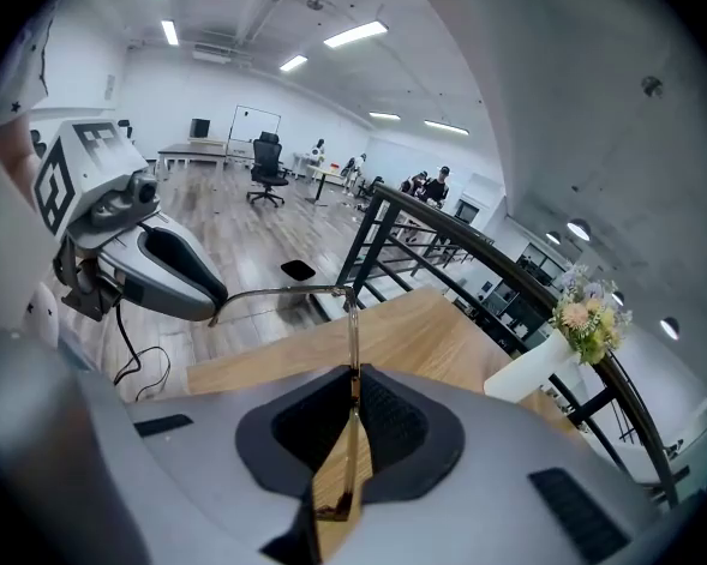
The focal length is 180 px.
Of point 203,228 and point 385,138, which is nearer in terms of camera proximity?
point 203,228

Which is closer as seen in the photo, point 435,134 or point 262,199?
point 262,199

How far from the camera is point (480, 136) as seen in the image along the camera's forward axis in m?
3.105

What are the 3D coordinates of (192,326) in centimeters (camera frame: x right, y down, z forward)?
(-99.6, 28.3, 89.8)

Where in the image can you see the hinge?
(348, 294)

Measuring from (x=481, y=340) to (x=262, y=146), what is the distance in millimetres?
3572

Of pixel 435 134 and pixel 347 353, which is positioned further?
pixel 435 134

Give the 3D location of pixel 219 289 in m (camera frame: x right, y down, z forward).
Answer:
(-0.119, 0.007, 0.140)

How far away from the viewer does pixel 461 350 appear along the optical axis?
46.2cm

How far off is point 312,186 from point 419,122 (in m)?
3.664

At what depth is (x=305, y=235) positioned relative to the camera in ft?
7.816

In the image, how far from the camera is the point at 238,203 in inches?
95.43

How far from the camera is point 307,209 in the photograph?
323.3 cm

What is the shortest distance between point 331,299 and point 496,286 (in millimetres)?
5968

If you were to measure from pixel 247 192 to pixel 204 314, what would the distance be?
3.489 meters

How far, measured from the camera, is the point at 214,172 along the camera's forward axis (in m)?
3.254

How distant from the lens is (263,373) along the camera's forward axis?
0.249 m

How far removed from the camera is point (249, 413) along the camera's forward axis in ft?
0.159
